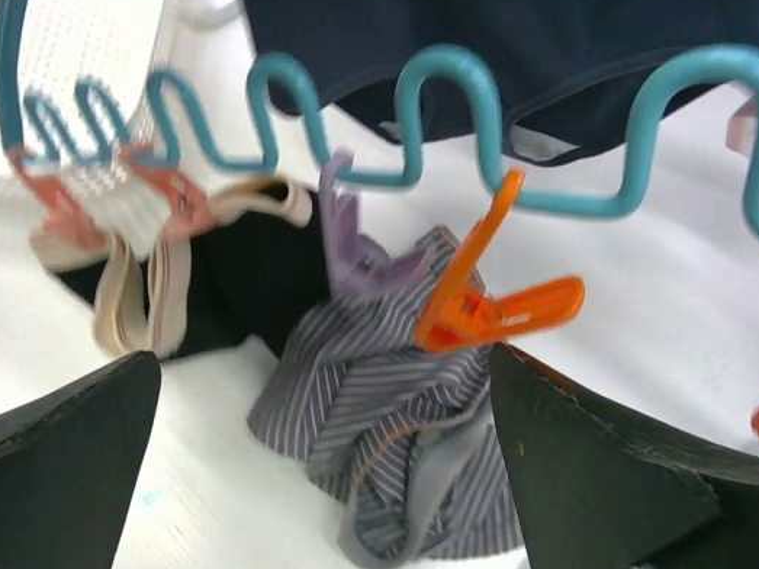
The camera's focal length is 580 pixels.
Pushing a blind up over this picture from the bottom, which disappears first: the grey-striped cloth underwear at (x=386, y=420) or the pink clip at (x=64, y=208)? -> The grey-striped cloth underwear
With the camera turned upside down around its lens axis, which side of the pink clip at (x=64, y=208) would the grey-striped cloth underwear at (x=386, y=420) be on, left or right? -> Left
If someone named the wrong side of the orange clip at (x=189, y=212) for the pink clip at (x=64, y=208) from the camera's view, which side would a correction say: left or right? -> Left
If the image were rotated a full 360 degrees, which side would the orange clip at (x=189, y=212) be on, right or left? -> Left
